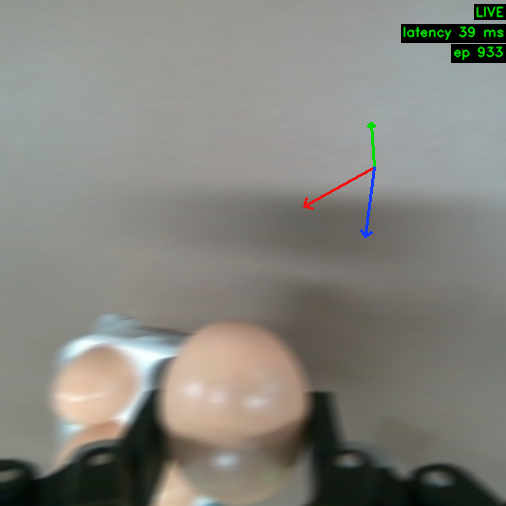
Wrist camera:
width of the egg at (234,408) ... 4.2 cm
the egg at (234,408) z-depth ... 13.2 cm
